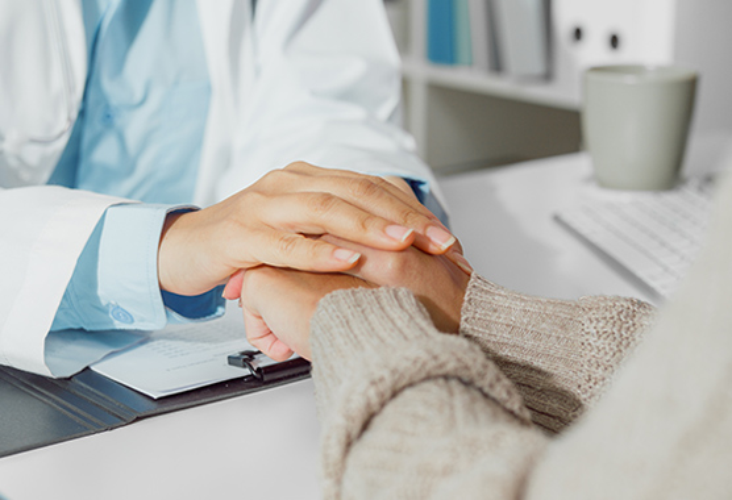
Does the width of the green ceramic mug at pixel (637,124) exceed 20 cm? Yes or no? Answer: no
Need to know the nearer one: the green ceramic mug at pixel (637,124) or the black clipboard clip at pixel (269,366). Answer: the black clipboard clip
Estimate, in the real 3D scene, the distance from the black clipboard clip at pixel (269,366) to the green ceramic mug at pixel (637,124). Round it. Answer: 18 in
